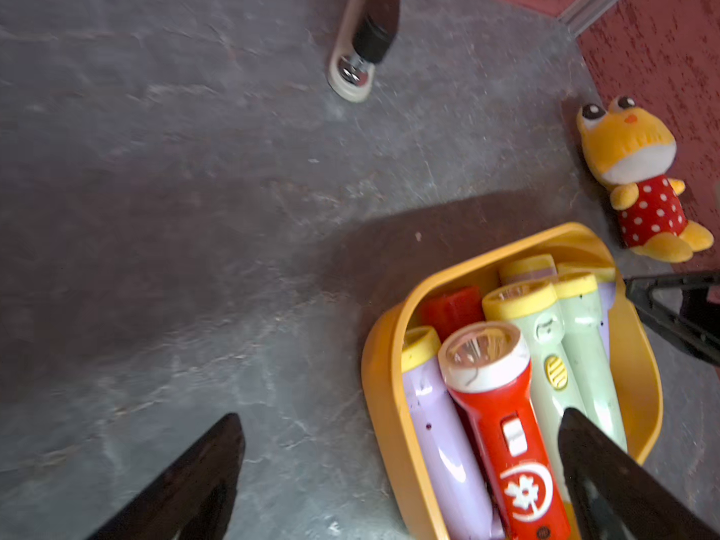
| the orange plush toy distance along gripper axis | 342 millimetres |
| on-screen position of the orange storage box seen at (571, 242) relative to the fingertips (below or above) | above |
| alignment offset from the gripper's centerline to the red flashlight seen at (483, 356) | 44 millimetres right, 48 millimetres down |
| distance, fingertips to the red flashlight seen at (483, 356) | 97 millimetres |
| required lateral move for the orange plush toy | right |
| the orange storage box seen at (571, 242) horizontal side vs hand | right |
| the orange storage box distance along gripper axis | 185 millimetres |
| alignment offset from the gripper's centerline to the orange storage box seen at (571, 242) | 141 millimetres right, 44 millimetres down |
